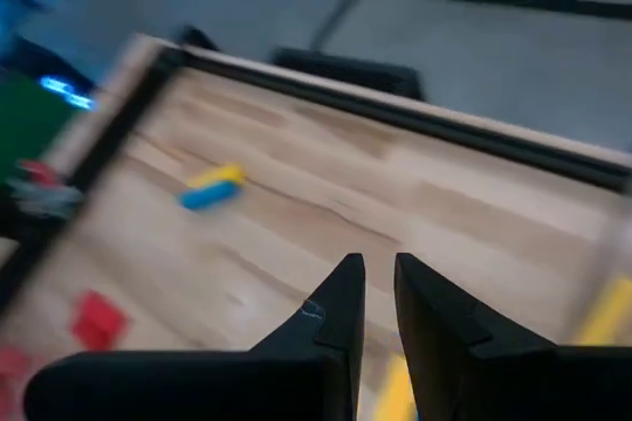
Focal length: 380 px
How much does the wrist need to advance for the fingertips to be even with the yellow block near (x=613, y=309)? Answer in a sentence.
Projected onto the approach axis, the distance from the fingertips to the yellow block near (x=613, y=309) comes to 15 cm.
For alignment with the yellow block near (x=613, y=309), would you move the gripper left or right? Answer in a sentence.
Compared with the jaws, the yellow block near (x=613, y=309) is off to the right.
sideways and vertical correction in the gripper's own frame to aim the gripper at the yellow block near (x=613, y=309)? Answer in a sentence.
To line the gripper up with the yellow block near (x=613, y=309) in its own frame, it should move 20 cm right and 12 cm down.
